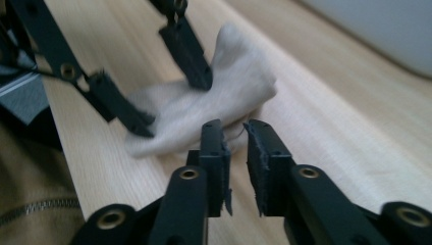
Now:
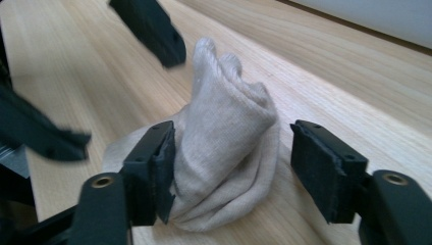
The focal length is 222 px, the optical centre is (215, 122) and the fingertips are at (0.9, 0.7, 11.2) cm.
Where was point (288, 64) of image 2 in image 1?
[277, 47]
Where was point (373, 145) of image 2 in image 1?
[326, 116]
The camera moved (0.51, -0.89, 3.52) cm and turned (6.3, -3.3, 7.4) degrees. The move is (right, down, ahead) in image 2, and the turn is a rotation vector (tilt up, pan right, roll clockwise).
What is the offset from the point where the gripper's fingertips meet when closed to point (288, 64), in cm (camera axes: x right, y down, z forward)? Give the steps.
Match in image 1: (277, 47)
Lens distortion: small
Corrected for the turn = (277, 47) rotated by (-6.3, 3.3, -7.4) degrees = (280, 64)
Shift in x = 280 - 288 = -8 px, too small to triangulate
Depth ≈ 14.0 cm
Right of the camera = (x - centre x) * depth / focal length = (288 - 215) * 14.0 / 222 = 4.6 cm
Down from the camera = (y - centre y) * depth / focal length = (64 - 122) * 14.0 / 222 = -3.7 cm
Offset = (right, down, depth) - fingertips = (4.6, -3.7, 14.0) - (0.9, 0.7, 11.2) = (3.7, -4.4, 2.8) cm
Would the fingertips close on that exact spot? no
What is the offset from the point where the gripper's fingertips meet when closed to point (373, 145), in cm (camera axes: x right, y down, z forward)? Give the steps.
Match in image 1: (326, 116)
Lens distortion: small
Corrected for the turn = (326, 116) rotated by (-6.3, 3.3, -7.4) degrees = (342, 125)
Shift in x = 342 - 373 = -31 px
Pixels from centre = 342 - 215 = 127 px
Depth = (focal length * move right - pixels from centre * move ahead) / shift = (222 * 0.51 - 127 * 3.52) / (-31) = (113.22 - 447.04) / (-31) = -333.82 / (-31) = 10.8 cm
Right of the camera = (x - centre x) * depth / focal length = (373 - 215) * 10.8 / 222 = 7.7 cm
Down from the camera = (y - centre y) * depth / focal length = (145 - 122) * 10.8 / 222 = 1.1 cm
Offset = (right, down, depth) - fingertips = (7.7, 1.1, 10.8) - (0.9, 0.7, 11.2) = (6.8, 0.4, -0.4) cm
Would the fingertips close on that exact spot? no
